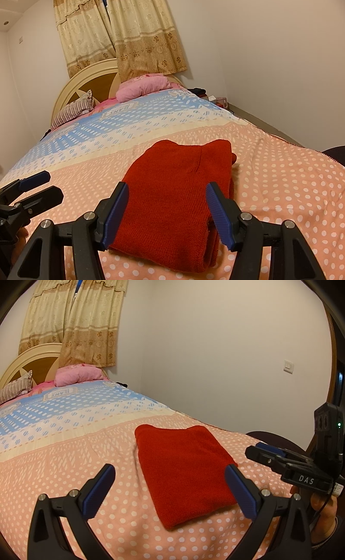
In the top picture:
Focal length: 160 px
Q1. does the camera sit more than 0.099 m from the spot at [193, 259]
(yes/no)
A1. Yes.

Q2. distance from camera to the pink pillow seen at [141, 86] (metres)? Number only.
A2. 1.40

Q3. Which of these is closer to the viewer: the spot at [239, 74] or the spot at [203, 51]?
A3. spot at [239, 74]

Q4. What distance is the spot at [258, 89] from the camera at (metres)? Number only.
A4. 1.30

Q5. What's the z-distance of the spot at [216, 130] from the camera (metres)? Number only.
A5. 0.50

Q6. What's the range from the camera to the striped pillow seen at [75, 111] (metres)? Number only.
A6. 1.54

